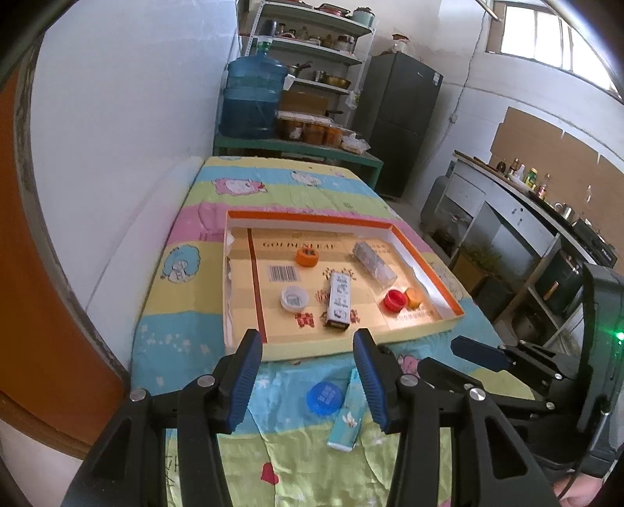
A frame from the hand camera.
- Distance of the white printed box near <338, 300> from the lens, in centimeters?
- Roughly 26.9 centimeters from the viewpoint.
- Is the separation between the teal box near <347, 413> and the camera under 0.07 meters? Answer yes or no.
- No
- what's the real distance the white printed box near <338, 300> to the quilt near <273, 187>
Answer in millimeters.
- ~358 millimeters
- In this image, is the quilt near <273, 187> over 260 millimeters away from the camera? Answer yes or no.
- Yes
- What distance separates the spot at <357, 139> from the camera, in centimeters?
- About 110.3 centimeters.
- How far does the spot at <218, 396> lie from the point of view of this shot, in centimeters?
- It's roughly 7.2 centimeters from the lens.
